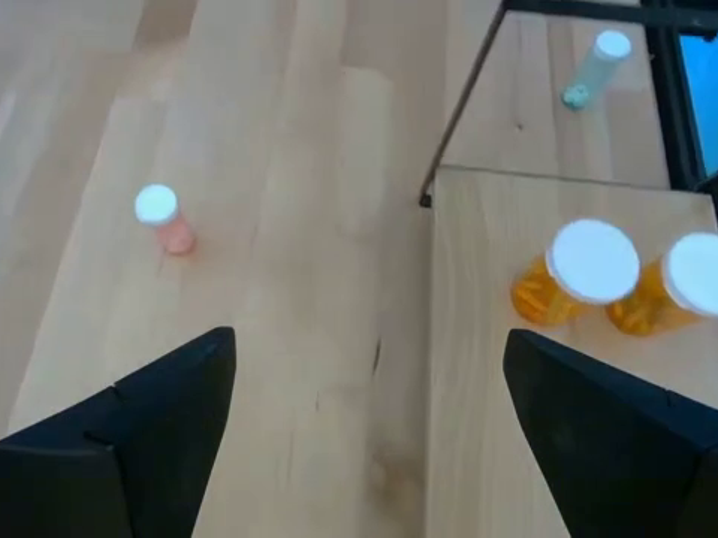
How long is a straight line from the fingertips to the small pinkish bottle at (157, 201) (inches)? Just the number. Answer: 9.5
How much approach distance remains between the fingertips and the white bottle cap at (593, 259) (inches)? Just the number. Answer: 5.5
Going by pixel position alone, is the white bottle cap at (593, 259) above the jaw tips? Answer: yes
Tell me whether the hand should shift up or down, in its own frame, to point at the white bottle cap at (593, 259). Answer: down
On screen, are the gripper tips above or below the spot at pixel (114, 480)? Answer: above
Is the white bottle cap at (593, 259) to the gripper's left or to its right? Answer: right
